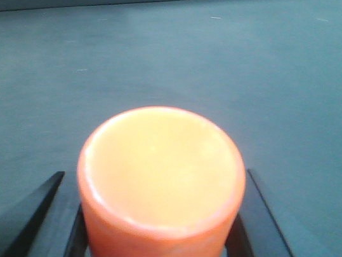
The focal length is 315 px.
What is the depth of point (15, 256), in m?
0.074
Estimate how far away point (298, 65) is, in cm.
72.2
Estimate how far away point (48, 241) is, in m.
0.083
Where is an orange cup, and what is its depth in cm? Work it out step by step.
Pixel: (161, 178)
Endpoints: (79, 186), (245, 186)
Size in the image = 245 − 79 = 166 px
True size ≈ 4.5 cm
Depth = focal length × true size ÷ size in the image = 315 × 4.5 ÷ 166 = 8.5 cm
